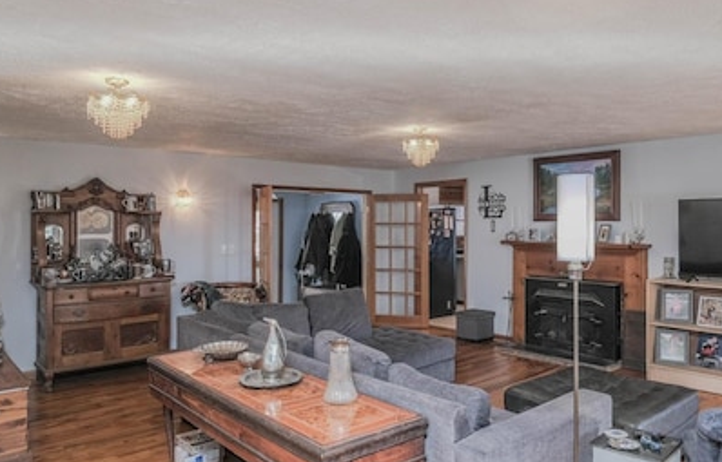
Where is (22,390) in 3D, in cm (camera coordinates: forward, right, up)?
(362, -202, -97)

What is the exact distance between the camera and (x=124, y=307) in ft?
18.6

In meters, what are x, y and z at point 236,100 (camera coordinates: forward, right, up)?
(3.80, -0.80, 0.86)

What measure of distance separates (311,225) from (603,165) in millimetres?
4671

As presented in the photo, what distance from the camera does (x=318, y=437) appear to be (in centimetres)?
192

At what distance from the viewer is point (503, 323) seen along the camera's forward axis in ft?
21.9

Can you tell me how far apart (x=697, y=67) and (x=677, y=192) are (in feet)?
8.90

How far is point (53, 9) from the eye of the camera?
235cm

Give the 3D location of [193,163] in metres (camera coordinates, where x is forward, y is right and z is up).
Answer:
(6.61, -1.87, 0.76)

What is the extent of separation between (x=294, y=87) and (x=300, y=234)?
581cm

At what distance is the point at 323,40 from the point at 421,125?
6.88 feet

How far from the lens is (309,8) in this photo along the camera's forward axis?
2.18 metres

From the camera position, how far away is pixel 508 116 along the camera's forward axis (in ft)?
13.4

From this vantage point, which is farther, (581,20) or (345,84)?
(345,84)

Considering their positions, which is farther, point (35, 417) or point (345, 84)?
point (35, 417)

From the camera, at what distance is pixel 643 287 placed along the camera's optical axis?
520cm

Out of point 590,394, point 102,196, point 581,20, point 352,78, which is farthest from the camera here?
point 102,196

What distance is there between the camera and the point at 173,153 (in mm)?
6465

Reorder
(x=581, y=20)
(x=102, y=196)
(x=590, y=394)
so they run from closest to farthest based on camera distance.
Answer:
1. (x=581, y=20)
2. (x=590, y=394)
3. (x=102, y=196)

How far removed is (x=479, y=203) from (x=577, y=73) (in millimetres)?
4155

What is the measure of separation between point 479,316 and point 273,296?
2.61 metres

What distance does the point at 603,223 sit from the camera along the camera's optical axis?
5628mm

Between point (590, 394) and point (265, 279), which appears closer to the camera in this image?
point (590, 394)
